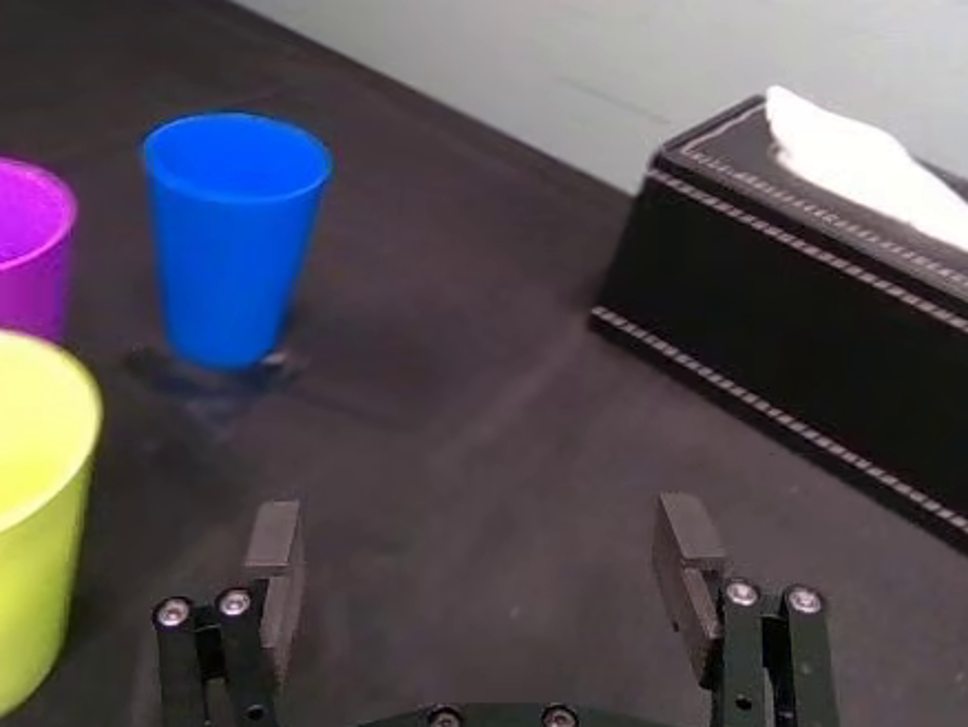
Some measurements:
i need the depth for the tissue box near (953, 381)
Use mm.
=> 313
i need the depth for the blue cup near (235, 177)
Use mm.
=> 351
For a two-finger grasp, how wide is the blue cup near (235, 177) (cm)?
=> 5.5
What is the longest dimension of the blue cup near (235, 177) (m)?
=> 0.095
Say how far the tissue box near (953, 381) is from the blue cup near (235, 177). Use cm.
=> 28.1
